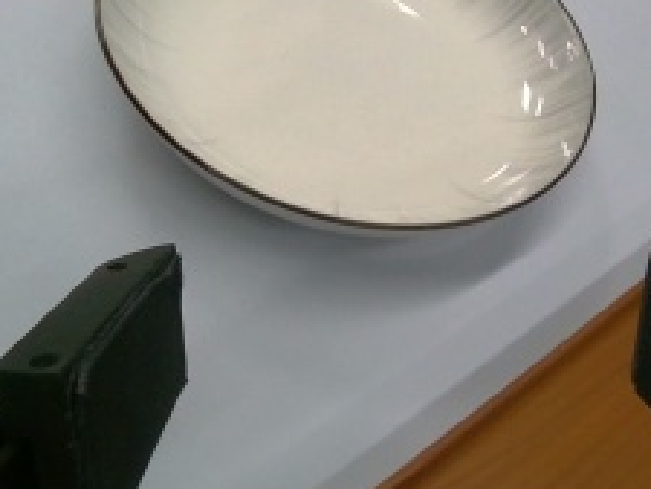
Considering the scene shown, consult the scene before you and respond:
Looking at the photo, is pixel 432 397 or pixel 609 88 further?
pixel 609 88

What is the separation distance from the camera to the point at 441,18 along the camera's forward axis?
276mm

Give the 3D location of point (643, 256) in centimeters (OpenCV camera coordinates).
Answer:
(12.3, 0.5, 23.7)

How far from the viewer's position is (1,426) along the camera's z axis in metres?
0.069

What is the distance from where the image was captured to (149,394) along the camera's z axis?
8.6 cm

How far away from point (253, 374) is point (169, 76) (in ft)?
0.375

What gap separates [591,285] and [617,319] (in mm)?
18

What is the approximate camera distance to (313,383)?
186mm

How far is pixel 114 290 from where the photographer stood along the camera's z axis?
0.085m

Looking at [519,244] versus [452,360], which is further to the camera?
[519,244]

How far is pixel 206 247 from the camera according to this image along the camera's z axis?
20.4 centimetres

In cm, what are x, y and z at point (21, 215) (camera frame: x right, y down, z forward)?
(-9.5, -0.9, 19.9)

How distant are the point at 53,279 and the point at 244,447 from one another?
7.6cm

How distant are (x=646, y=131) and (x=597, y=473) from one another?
0.165 meters

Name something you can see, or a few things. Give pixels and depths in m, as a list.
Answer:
- bowl (342, 65): 0.254 m

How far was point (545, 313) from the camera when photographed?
0.702 ft

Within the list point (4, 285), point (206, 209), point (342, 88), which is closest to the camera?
point (4, 285)

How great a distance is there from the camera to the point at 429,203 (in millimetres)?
228
